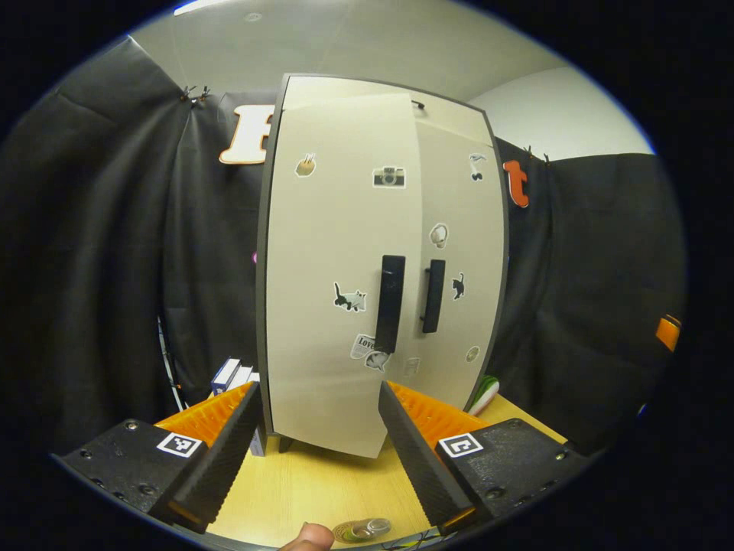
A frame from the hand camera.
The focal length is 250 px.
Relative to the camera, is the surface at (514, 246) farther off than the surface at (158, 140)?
yes

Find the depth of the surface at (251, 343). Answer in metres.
0.626 m

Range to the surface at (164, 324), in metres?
0.491 m

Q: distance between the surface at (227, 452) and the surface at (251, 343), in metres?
0.644 m

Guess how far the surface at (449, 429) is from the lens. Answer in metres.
0.086 m

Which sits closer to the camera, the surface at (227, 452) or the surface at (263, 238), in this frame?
the surface at (227, 452)

